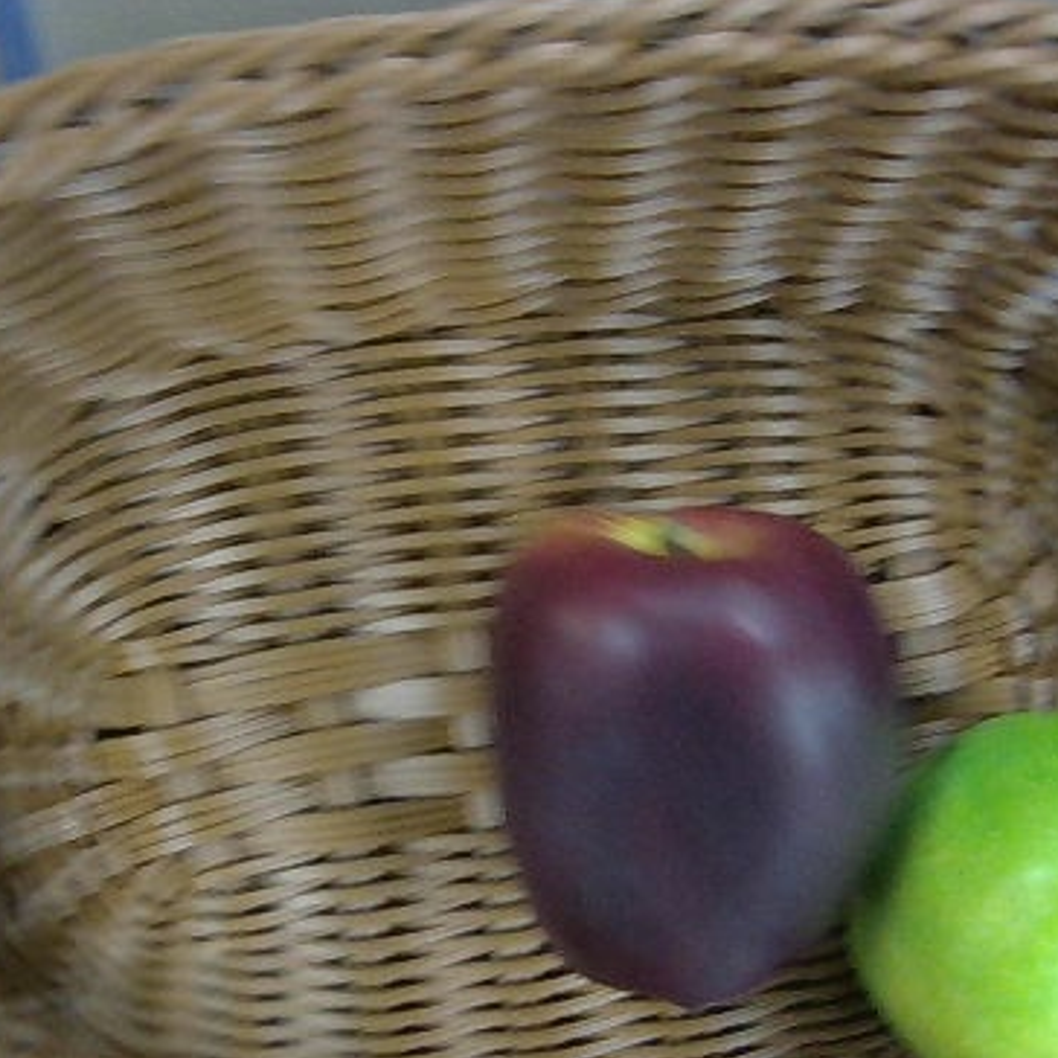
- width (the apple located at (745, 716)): 2.8 inches
